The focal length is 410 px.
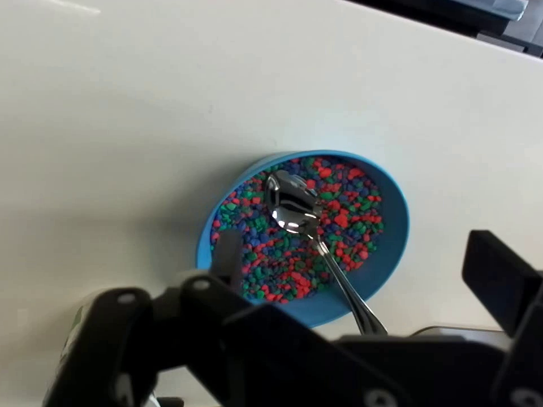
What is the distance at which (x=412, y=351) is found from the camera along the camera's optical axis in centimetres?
9.2

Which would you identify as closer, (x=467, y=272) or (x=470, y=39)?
(x=467, y=272)

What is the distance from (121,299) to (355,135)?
0.285 meters

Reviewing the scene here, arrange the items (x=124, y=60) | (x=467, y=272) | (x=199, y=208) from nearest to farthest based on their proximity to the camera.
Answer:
(x=467, y=272) < (x=124, y=60) < (x=199, y=208)

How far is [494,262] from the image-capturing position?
0.454 ft

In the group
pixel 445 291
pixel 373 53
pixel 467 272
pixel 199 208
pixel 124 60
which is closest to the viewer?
pixel 467 272

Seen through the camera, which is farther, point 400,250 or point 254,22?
point 400,250

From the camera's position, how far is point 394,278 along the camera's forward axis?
45.8cm

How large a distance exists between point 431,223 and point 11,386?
45.5 cm

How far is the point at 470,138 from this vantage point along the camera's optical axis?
38.4 centimetres

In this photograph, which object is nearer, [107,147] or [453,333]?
[107,147]

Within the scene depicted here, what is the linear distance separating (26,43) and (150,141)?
98 mm

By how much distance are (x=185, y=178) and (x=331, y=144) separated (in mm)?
125

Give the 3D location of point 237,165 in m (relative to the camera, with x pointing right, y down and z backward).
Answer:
(-0.028, -0.031, -0.344)

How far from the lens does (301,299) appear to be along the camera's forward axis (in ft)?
1.242

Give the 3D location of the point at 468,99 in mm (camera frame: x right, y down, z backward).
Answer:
(171, -91, -362)

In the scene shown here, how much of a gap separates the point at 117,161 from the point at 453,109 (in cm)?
28.6

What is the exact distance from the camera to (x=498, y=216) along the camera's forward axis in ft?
1.464

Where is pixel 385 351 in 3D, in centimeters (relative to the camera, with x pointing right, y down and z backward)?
(2.5, 3.3, -9.2)

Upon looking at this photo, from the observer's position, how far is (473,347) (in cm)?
9.3

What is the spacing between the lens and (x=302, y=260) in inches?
14.64

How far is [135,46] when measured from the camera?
0.281 metres

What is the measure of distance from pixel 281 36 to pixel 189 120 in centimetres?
9.1
